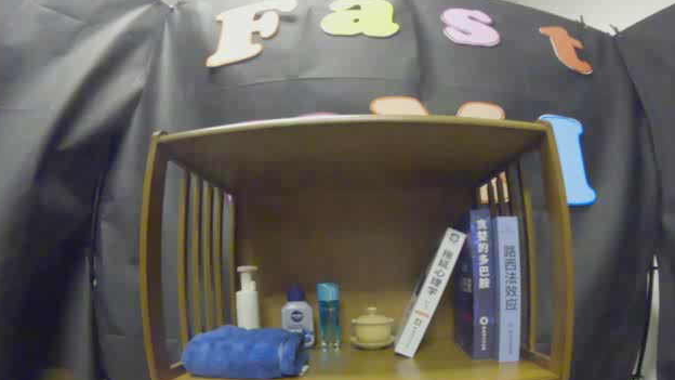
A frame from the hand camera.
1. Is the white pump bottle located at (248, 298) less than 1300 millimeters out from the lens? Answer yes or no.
Yes.
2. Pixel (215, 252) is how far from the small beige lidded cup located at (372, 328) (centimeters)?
Close to 34.3 centimeters.
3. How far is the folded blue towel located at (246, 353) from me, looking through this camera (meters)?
0.421 meters from the camera.
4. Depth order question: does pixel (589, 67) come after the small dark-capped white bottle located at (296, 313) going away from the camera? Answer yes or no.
Yes.
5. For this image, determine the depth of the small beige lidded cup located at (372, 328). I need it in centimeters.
Depth: 59.4 centimeters.
